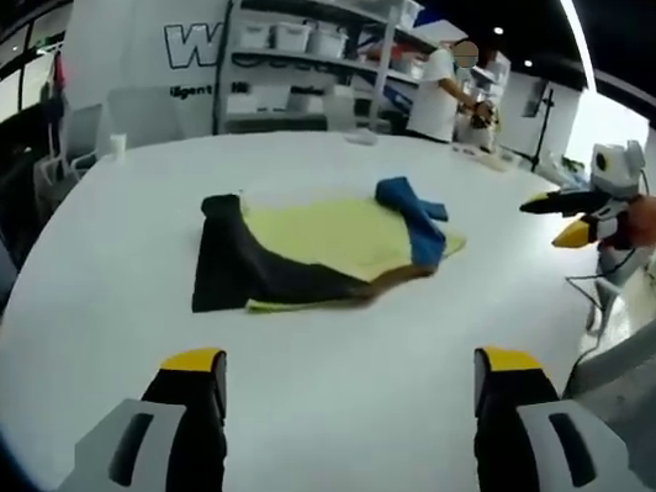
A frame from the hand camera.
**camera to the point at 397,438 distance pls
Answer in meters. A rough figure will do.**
0.16 m

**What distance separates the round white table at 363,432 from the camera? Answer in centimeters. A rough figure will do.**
17 cm

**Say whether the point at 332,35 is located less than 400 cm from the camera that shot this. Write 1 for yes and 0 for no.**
1

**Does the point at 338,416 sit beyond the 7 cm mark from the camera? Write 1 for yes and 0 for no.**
1

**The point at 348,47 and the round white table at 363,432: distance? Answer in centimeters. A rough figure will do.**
330 cm

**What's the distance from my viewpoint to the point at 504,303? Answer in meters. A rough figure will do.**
0.30 m

